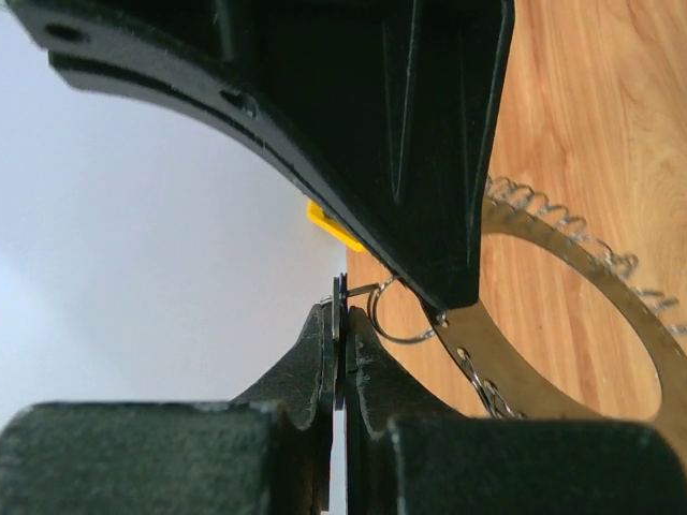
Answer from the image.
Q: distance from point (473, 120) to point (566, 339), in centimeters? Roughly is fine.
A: approx. 32 centimeters
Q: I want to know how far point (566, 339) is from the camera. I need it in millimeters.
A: approx. 383 millimeters
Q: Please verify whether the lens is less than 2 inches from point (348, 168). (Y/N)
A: N
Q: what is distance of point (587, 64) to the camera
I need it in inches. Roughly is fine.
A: approx. 15 inches
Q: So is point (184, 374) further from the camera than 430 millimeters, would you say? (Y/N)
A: Y
